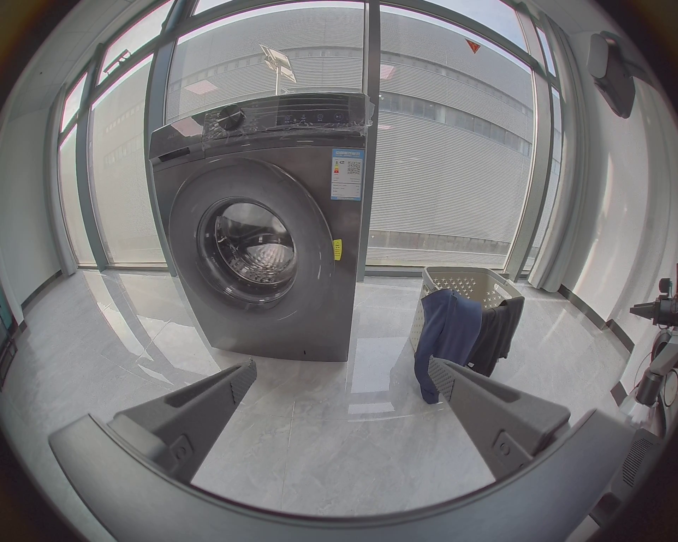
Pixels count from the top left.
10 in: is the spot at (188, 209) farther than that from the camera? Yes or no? Yes.
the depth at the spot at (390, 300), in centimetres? 107.6 cm.
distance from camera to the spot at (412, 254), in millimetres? 1353 mm.
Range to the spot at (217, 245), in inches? 19.8 in.
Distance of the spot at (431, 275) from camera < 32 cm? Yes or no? No.
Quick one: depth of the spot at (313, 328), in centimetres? 58.4 cm.
